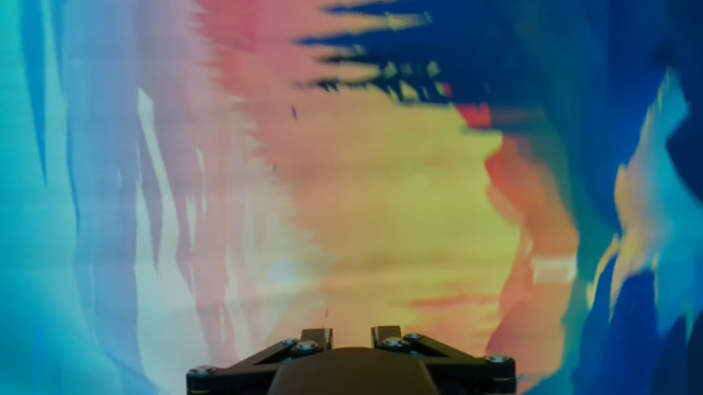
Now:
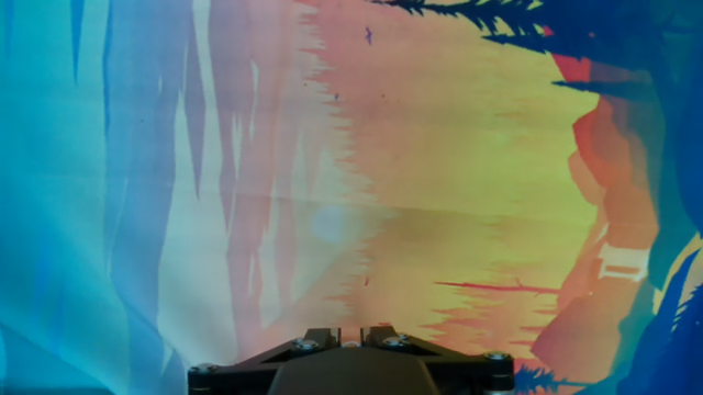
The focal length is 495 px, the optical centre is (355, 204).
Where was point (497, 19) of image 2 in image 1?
[402, 82]
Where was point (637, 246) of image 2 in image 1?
[563, 254]
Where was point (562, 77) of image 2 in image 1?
[467, 125]
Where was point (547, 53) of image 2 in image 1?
[451, 104]
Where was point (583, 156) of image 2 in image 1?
[498, 186]
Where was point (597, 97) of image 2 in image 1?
[500, 136]
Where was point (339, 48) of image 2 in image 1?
[270, 127]
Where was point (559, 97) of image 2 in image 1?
[467, 141]
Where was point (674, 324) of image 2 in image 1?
[610, 314]
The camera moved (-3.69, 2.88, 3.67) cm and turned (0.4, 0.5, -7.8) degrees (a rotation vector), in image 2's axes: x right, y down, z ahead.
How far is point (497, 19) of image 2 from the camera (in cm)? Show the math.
Match in image 1: (402, 82)
Lens distortion: small
Corrected for the turn = (402, 82) rotated by (-0.4, -0.5, 7.8) degrees = (413, 93)
Shift in x = 413 - 497 = -84 px
Pixels from centre = 413 - 355 = 58 px
Depth = (focal length · move right - pixels from centre · move ahead) / shift = (495 · (-3.69) - 58 · 3.67) / (-84) = (-1826.55 - 212.86) / (-84) = -2039.41 / (-84) = 24.3 cm
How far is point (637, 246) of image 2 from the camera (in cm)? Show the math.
Match in image 1: (563, 254)
Lens distortion: small
Corrected for the turn = (563, 254) rotated by (-0.4, -0.5, 7.8) degrees = (549, 285)
Shift in x = 549 - 637 = -88 px
Pixels from centre = 549 - 355 = 194 px
Depth = (focal length · move right - pixels from centre · move ahead) / shift = (495 · (-3.69) - 194 · 3.67) / (-88) = (-1826.55 - 711.98) / (-88) = -2538.53 / (-88) = 28.8 cm
